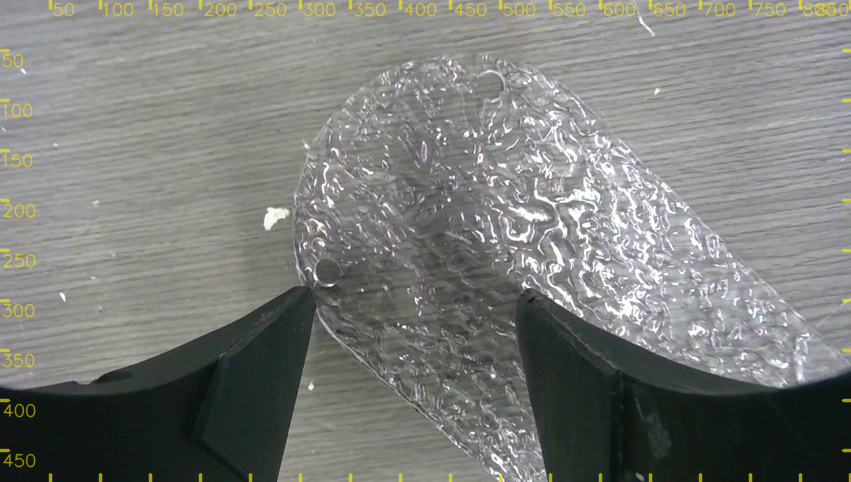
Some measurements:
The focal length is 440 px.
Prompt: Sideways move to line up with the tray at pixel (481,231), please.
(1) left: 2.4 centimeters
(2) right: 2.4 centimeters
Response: 2

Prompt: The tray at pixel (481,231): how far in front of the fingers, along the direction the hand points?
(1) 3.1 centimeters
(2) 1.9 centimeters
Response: 2

